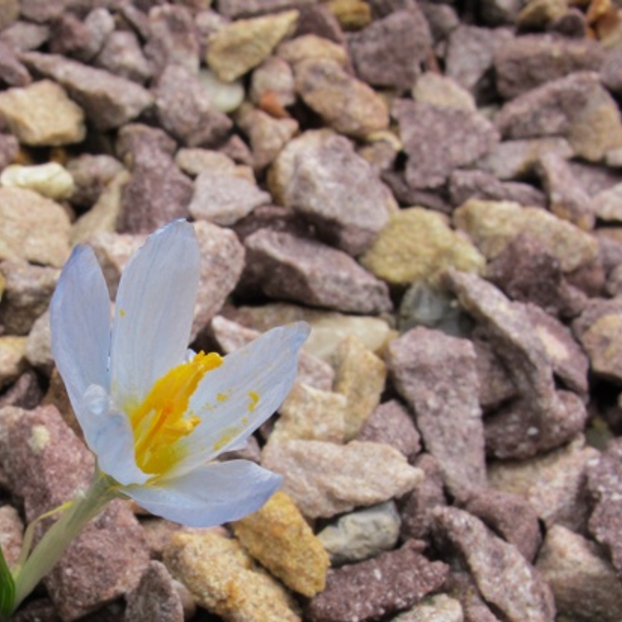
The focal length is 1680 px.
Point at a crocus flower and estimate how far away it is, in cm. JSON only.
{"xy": [167, 383], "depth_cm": 25.0}
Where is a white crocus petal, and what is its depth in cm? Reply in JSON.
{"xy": [82, 332], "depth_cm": 25.2}
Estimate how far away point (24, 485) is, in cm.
30.3
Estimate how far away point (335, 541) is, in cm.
30.6
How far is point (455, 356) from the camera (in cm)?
34.0
